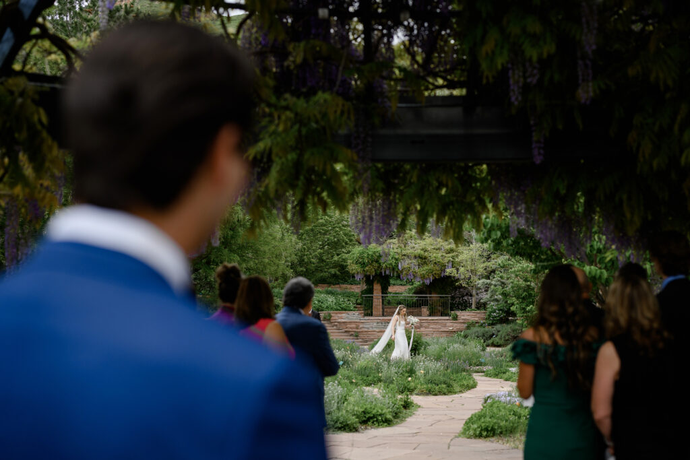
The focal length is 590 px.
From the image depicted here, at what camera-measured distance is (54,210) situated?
13.8 feet

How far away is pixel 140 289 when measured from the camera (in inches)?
23.8

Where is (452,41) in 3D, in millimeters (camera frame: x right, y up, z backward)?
(860, 1509, -4734)

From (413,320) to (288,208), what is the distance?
14.4m

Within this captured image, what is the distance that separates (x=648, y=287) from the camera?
3.49 metres

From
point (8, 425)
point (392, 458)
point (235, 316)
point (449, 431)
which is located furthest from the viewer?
point (449, 431)

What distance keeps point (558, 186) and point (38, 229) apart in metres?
3.86

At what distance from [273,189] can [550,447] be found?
7.46 ft

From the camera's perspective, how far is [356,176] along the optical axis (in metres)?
4.59

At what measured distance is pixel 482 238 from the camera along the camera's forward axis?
9469 mm

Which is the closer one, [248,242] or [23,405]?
[23,405]

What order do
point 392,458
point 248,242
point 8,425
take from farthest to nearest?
point 248,242
point 392,458
point 8,425

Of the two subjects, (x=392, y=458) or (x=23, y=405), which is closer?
(x=23, y=405)

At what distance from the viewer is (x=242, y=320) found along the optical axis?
439 cm

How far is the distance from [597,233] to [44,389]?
18.7ft

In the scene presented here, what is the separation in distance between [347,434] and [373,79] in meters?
6.75

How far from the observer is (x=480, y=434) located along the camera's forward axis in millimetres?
8984

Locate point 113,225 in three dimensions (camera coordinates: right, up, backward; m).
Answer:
(-0.25, 0.01, -0.64)

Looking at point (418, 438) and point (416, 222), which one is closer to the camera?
point (416, 222)

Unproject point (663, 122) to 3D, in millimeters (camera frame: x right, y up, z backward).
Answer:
(1943, 658, -3613)

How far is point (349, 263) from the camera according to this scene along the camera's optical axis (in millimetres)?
31828

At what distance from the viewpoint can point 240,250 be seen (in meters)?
23.2

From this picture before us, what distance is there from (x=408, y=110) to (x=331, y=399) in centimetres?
685
